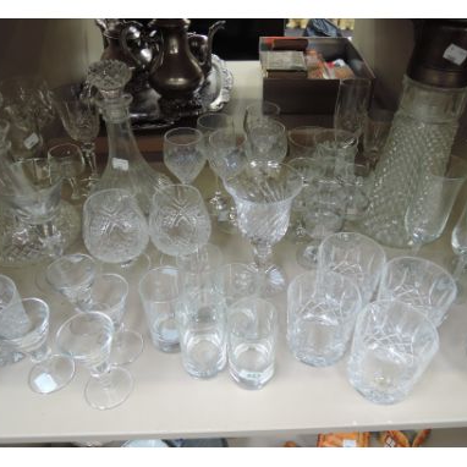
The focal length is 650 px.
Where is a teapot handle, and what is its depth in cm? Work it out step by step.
Pixel: (135, 44)
Opposite edges: (128, 21), (143, 67)
Size in pixels = √((143 - 128)² + (67 - 21)²) = 48 px
Physical size ≈ 8.7 cm
Depth = focal length × physical size / size in pixels = 650 × 8.7 / 48 = 117.8 cm
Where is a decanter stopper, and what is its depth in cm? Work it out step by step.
Pixel: (109, 77)
Opposite edges: (88, 72), (127, 81)
Size in pixels = √((127 - 88)² + (81 - 72)²) = 40 px
Physical size ≈ 5.4 cm
Depth = focal length × physical size / size in pixels = 650 × 5.4 / 40 = 87.8 cm
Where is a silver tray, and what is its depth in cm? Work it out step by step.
Pixel: (198, 105)
Opposite edges: (132, 126), (232, 80)
Size in pixels = √((232 - 132)² + (126 - 80)²) = 110 px
Physical size ≈ 20.3 cm
Depth = focal length × physical size / size in pixels = 650 × 20.3 / 110 = 120.0 cm
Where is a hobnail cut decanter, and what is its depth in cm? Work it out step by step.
Pixel: (412, 155)
Opposite edges: (377, 240), (440, 87)
Size in pixels = √((440 - 377)² + (240 - 87)²) = 165 px
Physical size ≈ 23.1 cm
Depth = focal length × physical size / size in pixels = 650 × 23.1 / 165 = 91.0 cm
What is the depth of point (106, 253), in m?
0.861
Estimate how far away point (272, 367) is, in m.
0.791
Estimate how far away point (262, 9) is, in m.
0.616
